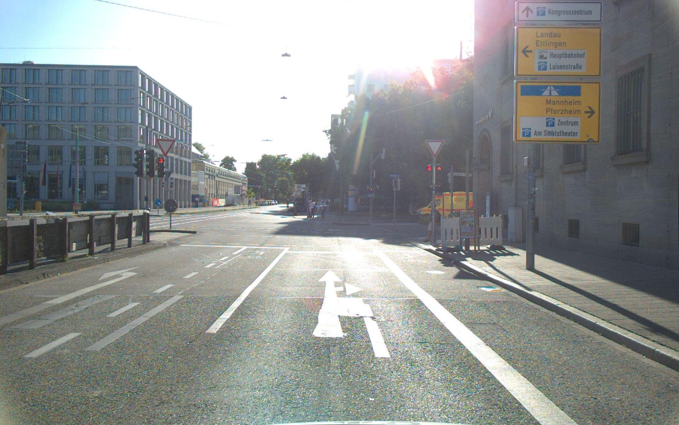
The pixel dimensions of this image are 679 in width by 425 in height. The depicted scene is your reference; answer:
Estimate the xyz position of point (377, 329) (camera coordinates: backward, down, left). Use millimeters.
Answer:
(-7086, 1424, -408)

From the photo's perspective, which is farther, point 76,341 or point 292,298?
point 292,298

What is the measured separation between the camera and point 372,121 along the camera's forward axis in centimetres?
6159

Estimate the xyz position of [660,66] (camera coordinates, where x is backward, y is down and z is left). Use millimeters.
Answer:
(-13160, -3118, -7275)

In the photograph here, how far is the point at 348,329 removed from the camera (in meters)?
7.06

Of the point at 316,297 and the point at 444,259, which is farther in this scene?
the point at 444,259

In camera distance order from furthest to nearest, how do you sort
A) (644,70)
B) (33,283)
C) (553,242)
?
(553,242) → (644,70) → (33,283)

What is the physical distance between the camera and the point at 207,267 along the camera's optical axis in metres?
13.4

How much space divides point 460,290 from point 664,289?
3.43 metres

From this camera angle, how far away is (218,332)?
6.76m

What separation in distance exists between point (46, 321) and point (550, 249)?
14900 millimetres

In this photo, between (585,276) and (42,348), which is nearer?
(42,348)

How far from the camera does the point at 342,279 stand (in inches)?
467

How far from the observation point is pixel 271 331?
6871mm

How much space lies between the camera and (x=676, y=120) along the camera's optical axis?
12524 millimetres

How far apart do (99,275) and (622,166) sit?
12.8 meters

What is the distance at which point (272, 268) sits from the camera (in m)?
13.5

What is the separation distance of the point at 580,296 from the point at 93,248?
1139 centimetres

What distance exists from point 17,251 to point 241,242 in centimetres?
1129

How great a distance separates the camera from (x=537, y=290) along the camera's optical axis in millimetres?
10184

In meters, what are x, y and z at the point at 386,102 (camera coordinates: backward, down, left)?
(-60.41, -10.73, -4.36)

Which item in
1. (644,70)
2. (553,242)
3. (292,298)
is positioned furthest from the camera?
(553,242)

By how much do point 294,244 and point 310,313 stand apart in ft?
46.0
